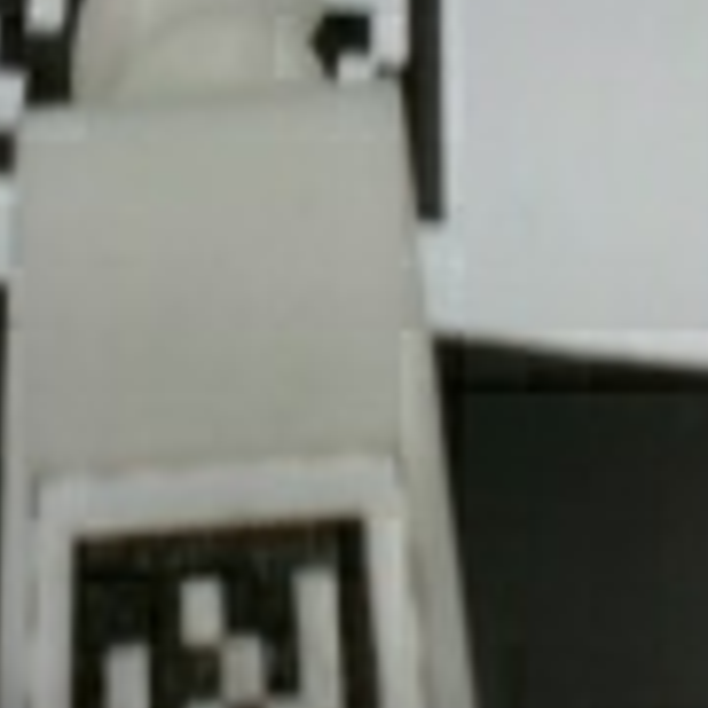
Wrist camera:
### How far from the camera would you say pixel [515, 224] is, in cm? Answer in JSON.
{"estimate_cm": 21.2}

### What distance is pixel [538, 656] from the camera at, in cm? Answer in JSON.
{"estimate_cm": 19.7}

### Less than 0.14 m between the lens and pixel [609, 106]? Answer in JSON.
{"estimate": false}

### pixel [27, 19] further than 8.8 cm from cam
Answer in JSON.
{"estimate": true}

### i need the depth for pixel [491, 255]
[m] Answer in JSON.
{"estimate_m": 0.210}

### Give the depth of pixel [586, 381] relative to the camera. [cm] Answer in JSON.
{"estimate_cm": 20.7}

